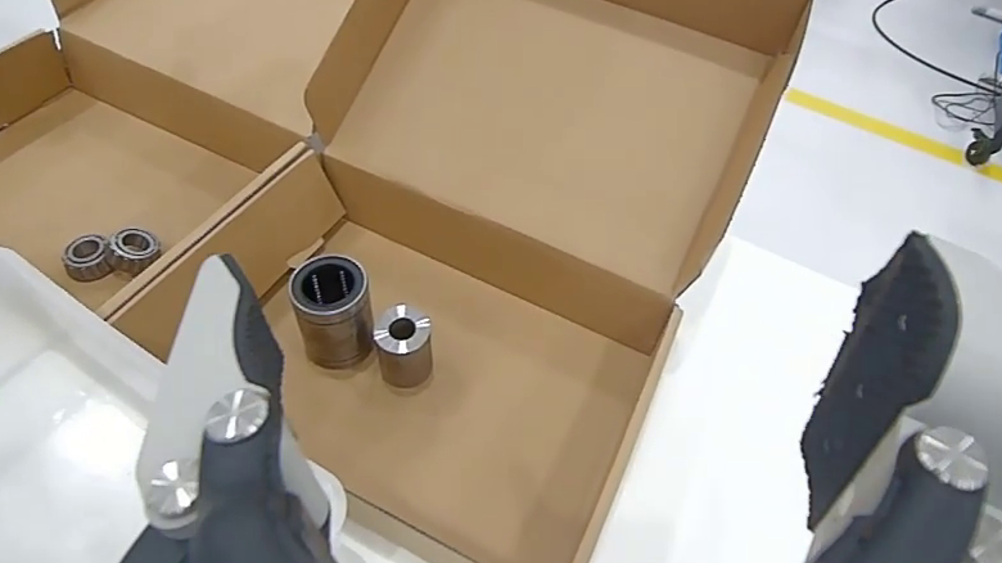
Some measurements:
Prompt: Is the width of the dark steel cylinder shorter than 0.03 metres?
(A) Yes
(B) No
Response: (B)

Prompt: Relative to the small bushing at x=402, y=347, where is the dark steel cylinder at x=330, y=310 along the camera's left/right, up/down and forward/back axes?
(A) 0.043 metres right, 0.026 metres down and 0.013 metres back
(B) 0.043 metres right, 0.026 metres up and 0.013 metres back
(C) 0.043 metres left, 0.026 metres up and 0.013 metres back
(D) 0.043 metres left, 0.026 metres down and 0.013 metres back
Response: (C)

